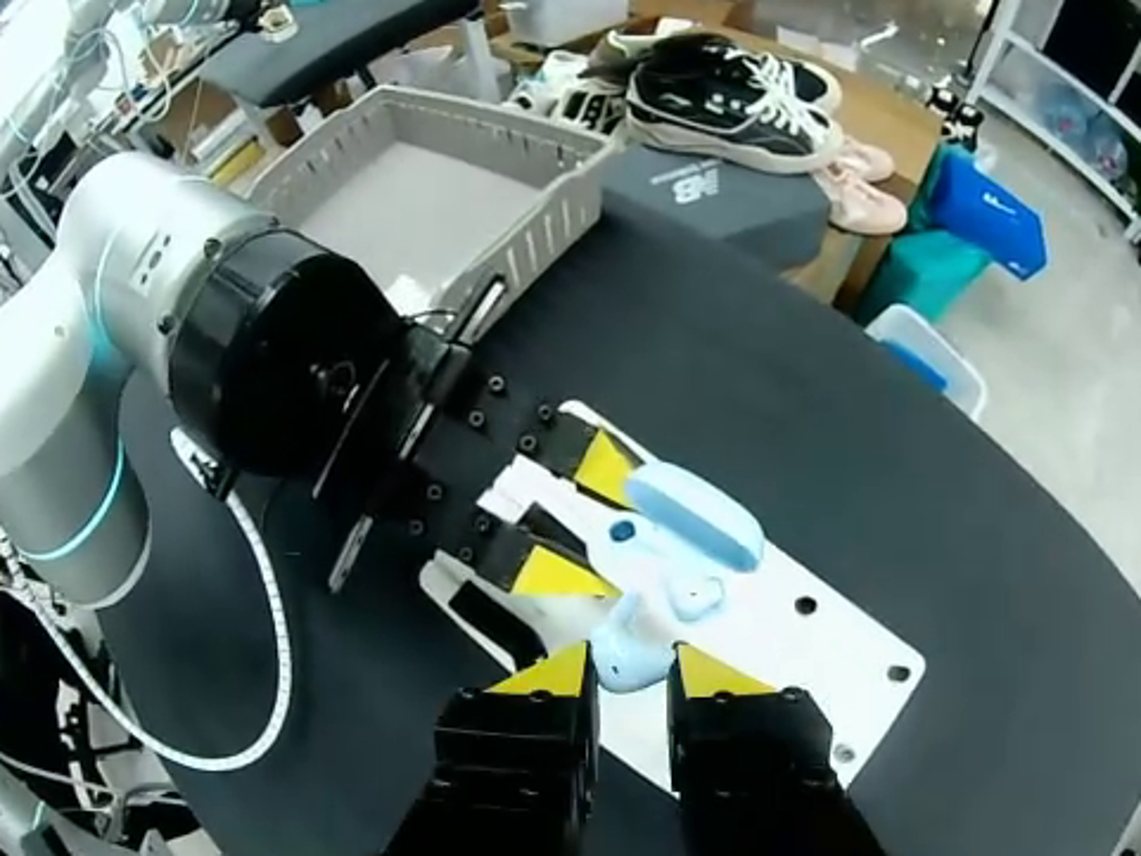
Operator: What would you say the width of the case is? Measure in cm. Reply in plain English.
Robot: About 2 centimeters.
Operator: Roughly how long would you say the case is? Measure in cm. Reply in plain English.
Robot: Approximately 4 centimeters.
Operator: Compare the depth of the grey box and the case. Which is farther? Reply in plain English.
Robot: The grey box, it's more distant.
